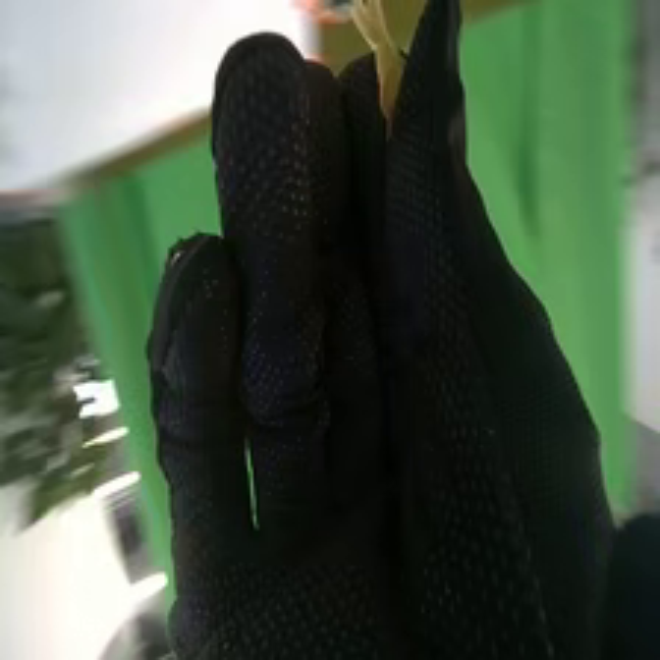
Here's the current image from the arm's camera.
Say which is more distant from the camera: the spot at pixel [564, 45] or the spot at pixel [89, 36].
The spot at pixel [564, 45]
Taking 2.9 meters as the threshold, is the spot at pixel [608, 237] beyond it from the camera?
No
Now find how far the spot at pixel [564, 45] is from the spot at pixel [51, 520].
~3.46 meters
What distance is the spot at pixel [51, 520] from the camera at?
~2.46 meters
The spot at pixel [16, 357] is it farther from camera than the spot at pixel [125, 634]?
No
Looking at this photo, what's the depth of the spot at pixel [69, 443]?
~2.52 meters
